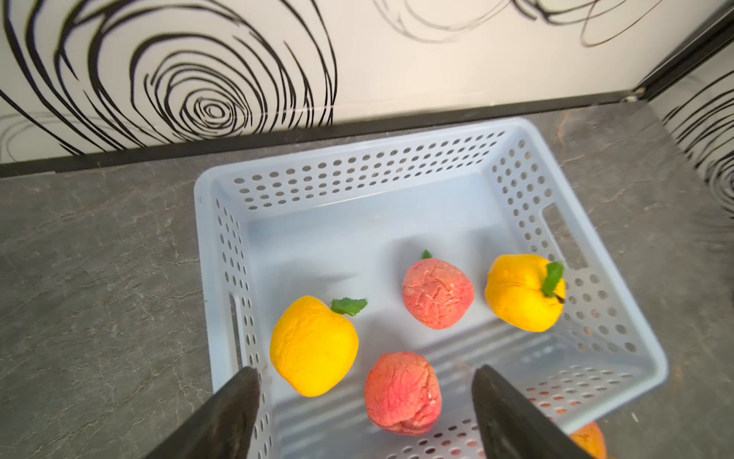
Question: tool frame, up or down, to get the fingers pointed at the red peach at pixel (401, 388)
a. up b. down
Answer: b

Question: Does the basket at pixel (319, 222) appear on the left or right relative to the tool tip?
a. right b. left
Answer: b

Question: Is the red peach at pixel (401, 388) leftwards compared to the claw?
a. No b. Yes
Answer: a

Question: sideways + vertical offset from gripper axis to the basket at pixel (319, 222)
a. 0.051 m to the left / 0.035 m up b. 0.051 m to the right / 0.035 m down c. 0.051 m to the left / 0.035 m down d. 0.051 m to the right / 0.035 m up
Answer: c

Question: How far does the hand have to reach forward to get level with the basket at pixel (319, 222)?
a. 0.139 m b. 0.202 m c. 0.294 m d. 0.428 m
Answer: b

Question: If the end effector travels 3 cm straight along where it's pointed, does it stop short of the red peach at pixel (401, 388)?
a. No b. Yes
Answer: b

